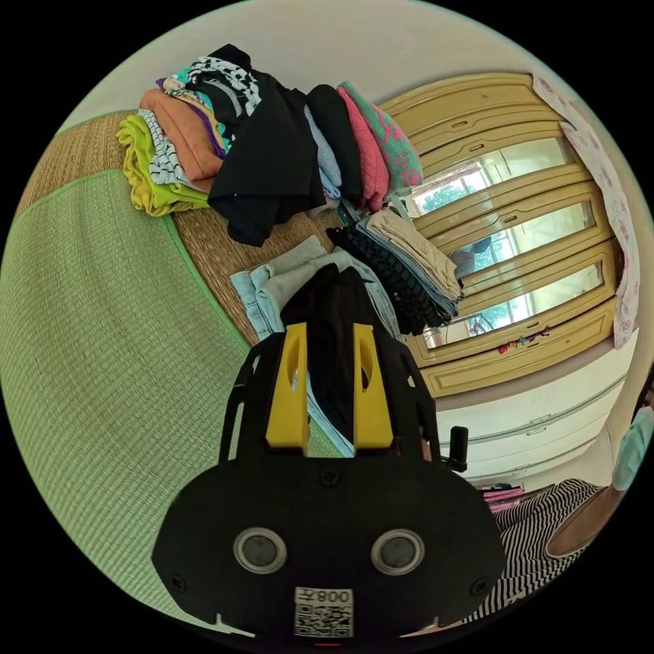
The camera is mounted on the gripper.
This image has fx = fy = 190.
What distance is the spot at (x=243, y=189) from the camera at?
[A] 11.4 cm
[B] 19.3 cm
B
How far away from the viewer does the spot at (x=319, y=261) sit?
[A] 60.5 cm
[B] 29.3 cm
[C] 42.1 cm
C
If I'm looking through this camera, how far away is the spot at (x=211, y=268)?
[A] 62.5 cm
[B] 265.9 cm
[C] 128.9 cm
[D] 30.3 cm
D
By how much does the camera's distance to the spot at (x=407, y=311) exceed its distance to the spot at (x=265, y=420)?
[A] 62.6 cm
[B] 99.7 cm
A
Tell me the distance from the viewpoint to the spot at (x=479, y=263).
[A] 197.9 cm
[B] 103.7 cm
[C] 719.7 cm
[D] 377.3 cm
B
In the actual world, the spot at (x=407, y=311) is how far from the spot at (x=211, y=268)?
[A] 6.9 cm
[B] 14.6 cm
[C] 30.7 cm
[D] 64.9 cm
D
